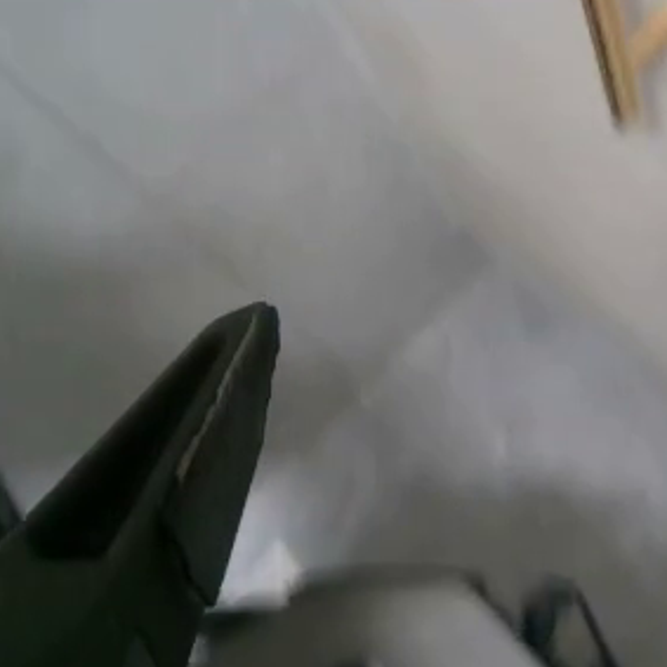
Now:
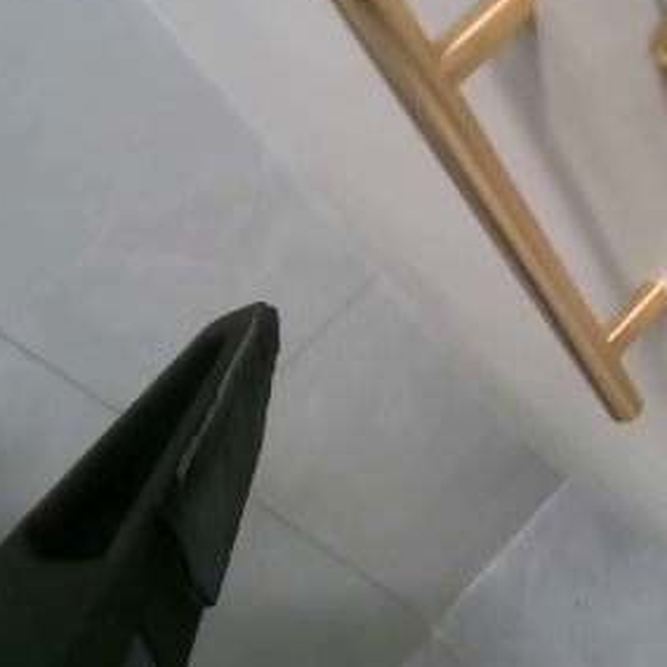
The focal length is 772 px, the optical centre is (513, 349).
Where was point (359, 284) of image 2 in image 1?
[324, 43]
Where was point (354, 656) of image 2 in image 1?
[293, 408]
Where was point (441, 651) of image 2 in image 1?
[368, 413]
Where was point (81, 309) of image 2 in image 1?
[55, 32]
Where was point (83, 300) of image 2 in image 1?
[58, 22]
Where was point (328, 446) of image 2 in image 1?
[284, 205]
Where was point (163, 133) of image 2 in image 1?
out of view
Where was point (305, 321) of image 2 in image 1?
[270, 75]
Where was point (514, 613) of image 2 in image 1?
[438, 381]
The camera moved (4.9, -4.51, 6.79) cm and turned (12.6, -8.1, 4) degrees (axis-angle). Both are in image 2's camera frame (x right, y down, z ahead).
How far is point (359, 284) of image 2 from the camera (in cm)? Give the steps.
Match in image 1: (324, 43)
Lens distortion: small
Without the rotation = (324, 43) rotated by (-12.6, 8.1, -4) degrees = (431, 240)
Parallax in x = 431 - 359 = 72 px
Pixels from centre = 431 - 513 = -82 px
Depth = (focal length * move right - pixels from centre * move ahead) / parallax = (772 * 4.9 - (-82) * 6.79) / 72 = (3782.8 - (-556.78)) / 72 = 4339.58 / 72 = 60.3 cm
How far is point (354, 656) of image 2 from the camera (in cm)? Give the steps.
Match in image 1: (293, 408)
Lens distortion: small
Without the rotation = (293, 408) rotated by (-12.6, 8.1, -4) degrees = (411, 592)
Parallax in y = 592 - 656 = -64 px
Pixels from centre = 592 - 349 = 243 px
Depth = (focal length * move down - pixels from centre * move ahead) / parallax = (772 * (-4.51) - 243 * 6.79) / (-64) = (-3481.72 - 1649.97) / (-64) = -5131.69 / (-64) = 80.2 cm
